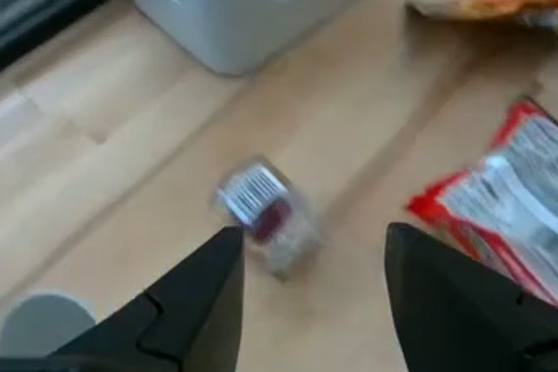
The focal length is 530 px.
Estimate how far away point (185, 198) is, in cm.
31.1
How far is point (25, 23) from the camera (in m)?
0.362
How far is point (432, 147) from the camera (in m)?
0.330
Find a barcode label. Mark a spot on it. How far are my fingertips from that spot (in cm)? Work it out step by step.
Where the fingertips would meet: at (317, 246), depth: about 11.0 cm
Barcode label: at (268, 202), depth: about 26.6 cm
Forward = object depth - fingertip depth = 26.6 - 11.0 = 15.6 cm
Right of the fingertips: about -1.0 cm
Down from the fingertips: about 0.5 cm
Total distance = sqrt(forward^2 + right^2 + down^2) = sqrt(15.6^2 + (-1.0)^2 + 0.5^2) = 15.6 cm
